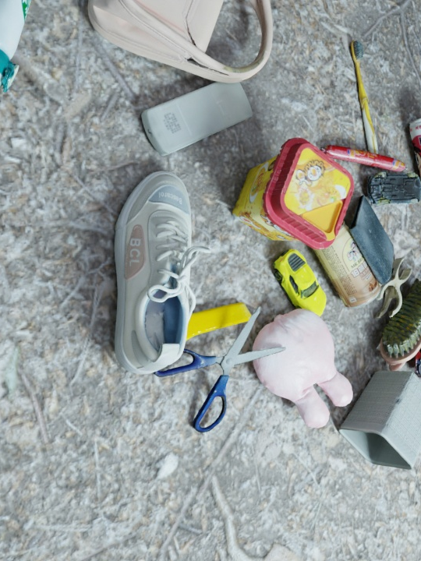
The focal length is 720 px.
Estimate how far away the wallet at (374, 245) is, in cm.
102.9
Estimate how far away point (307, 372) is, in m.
0.93
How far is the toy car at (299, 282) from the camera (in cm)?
97.5
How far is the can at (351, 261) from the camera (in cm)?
100.4
